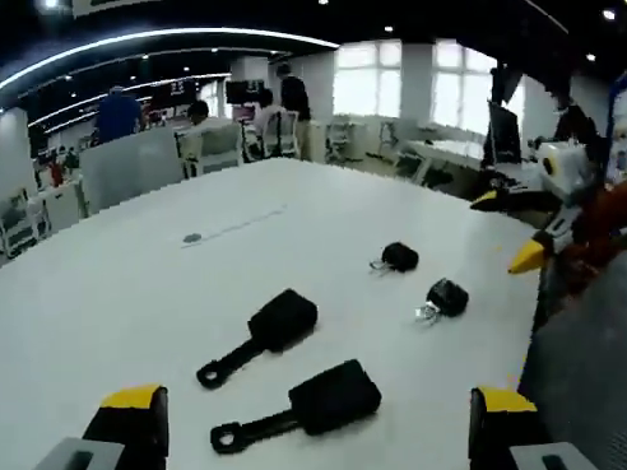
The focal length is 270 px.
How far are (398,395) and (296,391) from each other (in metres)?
0.11

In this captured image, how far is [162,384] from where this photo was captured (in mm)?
221

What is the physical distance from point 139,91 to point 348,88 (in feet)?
13.97

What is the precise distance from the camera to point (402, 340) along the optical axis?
1.005 feet

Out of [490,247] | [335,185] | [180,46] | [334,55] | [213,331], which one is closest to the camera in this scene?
[213,331]

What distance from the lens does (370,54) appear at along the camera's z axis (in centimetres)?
422.8

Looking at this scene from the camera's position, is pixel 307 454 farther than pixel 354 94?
No

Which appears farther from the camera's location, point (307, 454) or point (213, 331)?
point (213, 331)

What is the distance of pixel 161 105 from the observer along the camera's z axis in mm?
4286

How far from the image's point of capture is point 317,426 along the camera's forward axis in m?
0.19

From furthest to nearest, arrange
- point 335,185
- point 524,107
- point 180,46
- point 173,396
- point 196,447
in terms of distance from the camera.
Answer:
1. point 180,46
2. point 524,107
3. point 335,185
4. point 173,396
5. point 196,447

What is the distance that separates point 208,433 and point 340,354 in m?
0.17

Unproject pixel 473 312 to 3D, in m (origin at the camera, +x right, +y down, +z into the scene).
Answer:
(0.250, 0.116, 0.356)

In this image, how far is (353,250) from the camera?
52.0cm

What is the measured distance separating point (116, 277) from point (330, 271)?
38.3 cm

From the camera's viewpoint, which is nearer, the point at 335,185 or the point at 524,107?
the point at 335,185

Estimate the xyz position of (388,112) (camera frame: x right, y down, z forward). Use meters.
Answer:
(1.337, -2.250, 4.444)

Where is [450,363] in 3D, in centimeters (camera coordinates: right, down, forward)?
(16.7, 15.2, 26.9)

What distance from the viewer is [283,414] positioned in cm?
20.7

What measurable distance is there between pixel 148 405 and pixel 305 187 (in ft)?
2.88

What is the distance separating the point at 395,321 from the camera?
1.112 feet

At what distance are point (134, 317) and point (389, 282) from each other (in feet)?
1.30

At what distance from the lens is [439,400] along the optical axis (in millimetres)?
223
